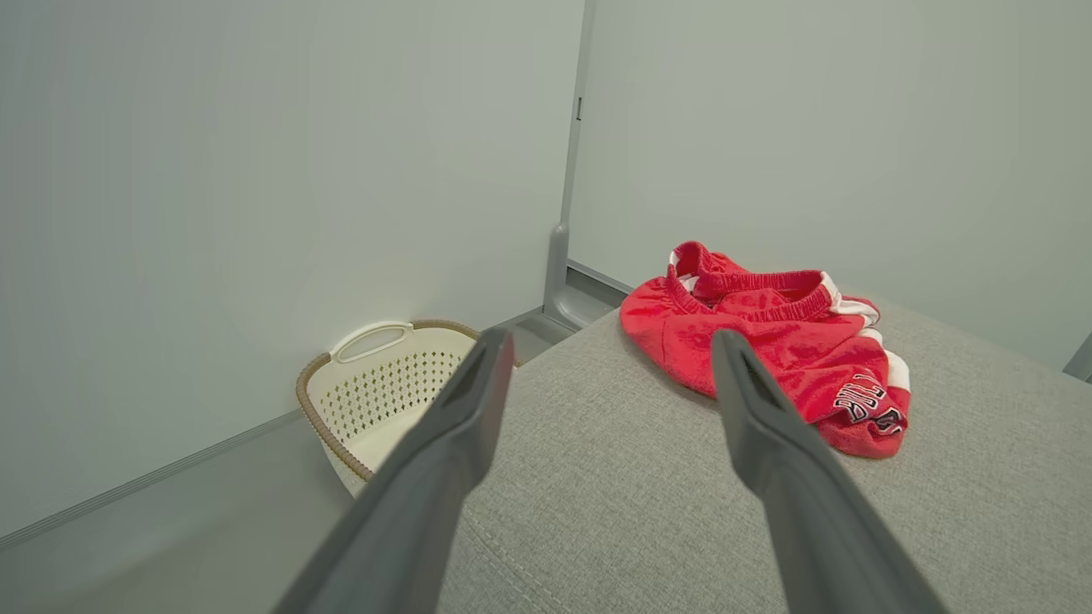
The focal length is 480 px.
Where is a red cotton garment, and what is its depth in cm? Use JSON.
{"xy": [805, 326], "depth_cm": 32.6}
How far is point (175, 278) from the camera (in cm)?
45.6
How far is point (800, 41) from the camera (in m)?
0.731
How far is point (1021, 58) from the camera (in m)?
0.596
